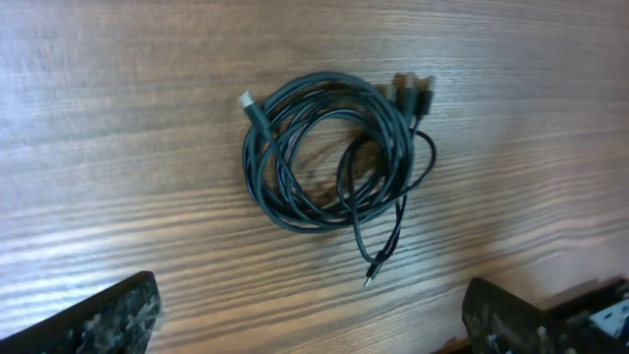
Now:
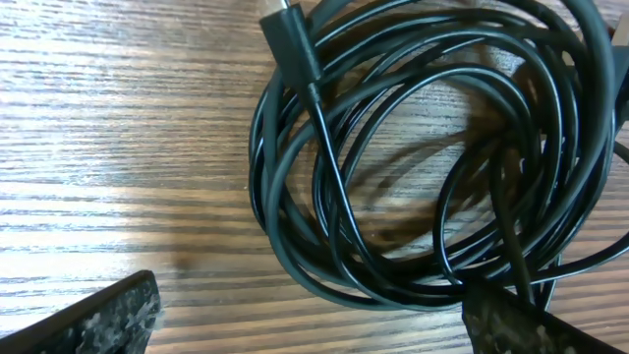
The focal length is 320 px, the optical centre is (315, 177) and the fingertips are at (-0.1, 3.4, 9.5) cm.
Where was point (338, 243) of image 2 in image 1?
[296, 203]
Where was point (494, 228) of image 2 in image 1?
[369, 183]
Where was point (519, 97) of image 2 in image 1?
[366, 119]
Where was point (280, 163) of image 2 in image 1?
[259, 168]
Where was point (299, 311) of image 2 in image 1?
[280, 246]
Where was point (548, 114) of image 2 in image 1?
[381, 125]
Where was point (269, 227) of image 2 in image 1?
[259, 200]
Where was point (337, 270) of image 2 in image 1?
[298, 216]
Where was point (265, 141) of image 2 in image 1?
[250, 159]
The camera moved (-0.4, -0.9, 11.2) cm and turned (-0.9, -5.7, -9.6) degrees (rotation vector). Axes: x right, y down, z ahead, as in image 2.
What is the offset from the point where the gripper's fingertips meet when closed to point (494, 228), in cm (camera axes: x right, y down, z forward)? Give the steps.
In image 1: (369, 183)
Lens distortion: small
Corrected for the turn = (369, 183) rotated by (0.9, 5.7, 9.6) degrees = (401, 190)
Disparity in x = 401 - 494 = -93 px
Pixels from centre = 401 - 315 = 86 px
Depth = (focal length * move right - pixels from centre * move ahead) / disparity = (320 * (-0.4) - 86 * 11.2) / (-93) = (-128 - 963.2) / (-93) = -1091.2 / (-93) = 11.7 cm
Right of the camera = (x - centre x) * depth / focal length = (494 - 315) * 11.7 / 320 = 6.5 cm
Down from the camera = (y - centre y) * depth / focal length = (228 - 177) * 11.7 / 320 = 1.9 cm
From the fingertips = (right, down, depth) - fingertips = (6.5, 1.9, 11.7) - (-0.1, 3.4, 9.5) = (6.6, -1.5, 2.2) cm
Would the fingertips close on that exact spot? no
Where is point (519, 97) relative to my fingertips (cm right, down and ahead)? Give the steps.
In image 1: (366, 119)
Lens distortion: small
Corrected for the turn = (366, 119) rotated by (0.9, 5.7, 9.6) degrees = (409, 125)
Disparity in x = 409 - 519 = -110 px
Pixels from centre = 409 - 315 = 94 px
Depth = (focal length * move right - pixels from centre * move ahead) / disparity = (320 * (-0.4) - 94 * 11.2) / (-110) = (-128 - 1052.8) / (-110) = -1180.8 / (-110) = 10.7 cm
Right of the camera = (x - centre x) * depth / focal length = (519 - 315) * 10.7 / 320 = 6.8 cm
Down from the camera = (y - centre y) * depth / focal length = (97 - 177) * 10.7 / 320 = -2.7 cm
From the fingertips = (right, down, depth) - fingertips = (6.8, -2.7, 10.7) - (-0.1, 3.4, 9.5) = (6.9, -6.1, 1.2) cm
Would the fingertips close on that exact spot? no
